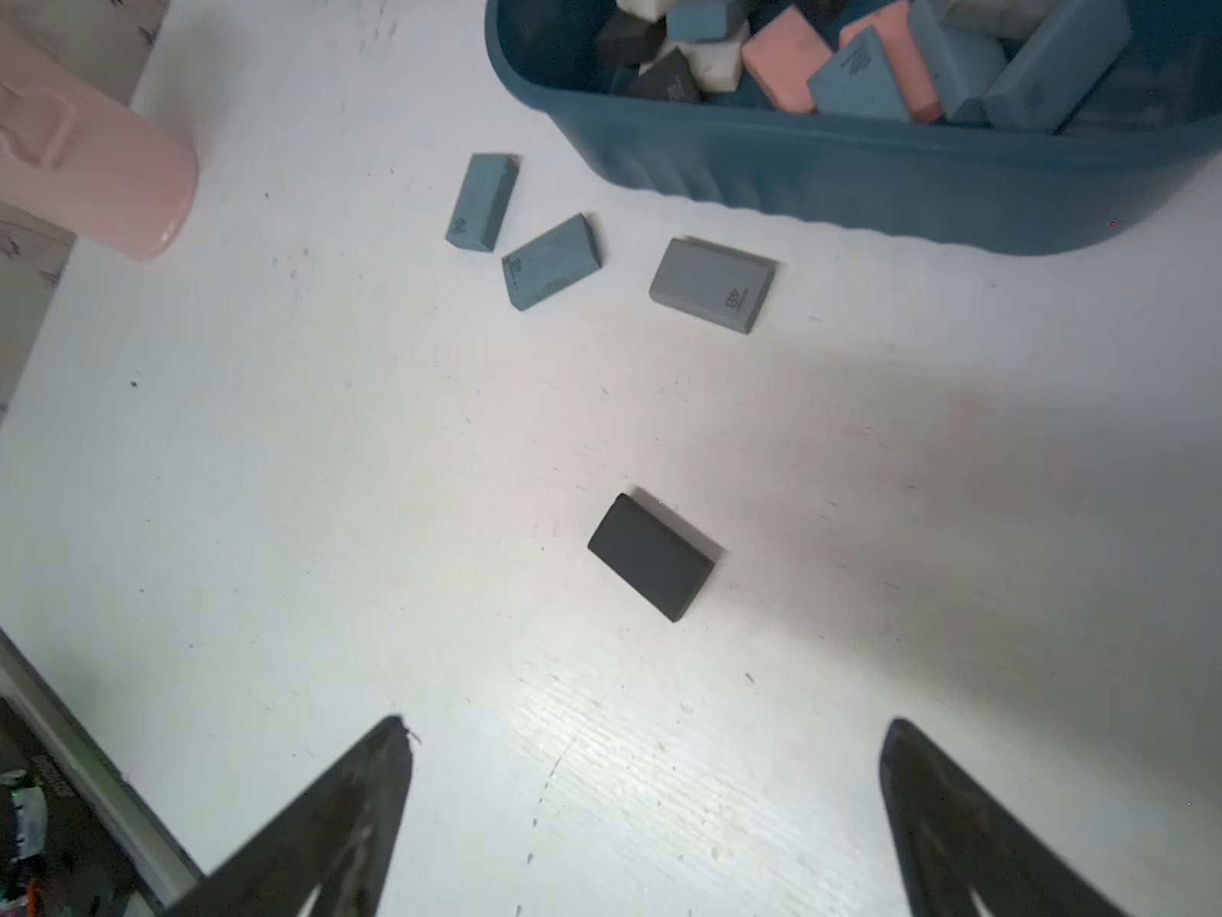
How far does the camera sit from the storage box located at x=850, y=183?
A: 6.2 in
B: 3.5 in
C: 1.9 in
A
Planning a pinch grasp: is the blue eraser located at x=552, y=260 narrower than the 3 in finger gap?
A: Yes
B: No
A
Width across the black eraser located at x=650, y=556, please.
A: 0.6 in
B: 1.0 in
B
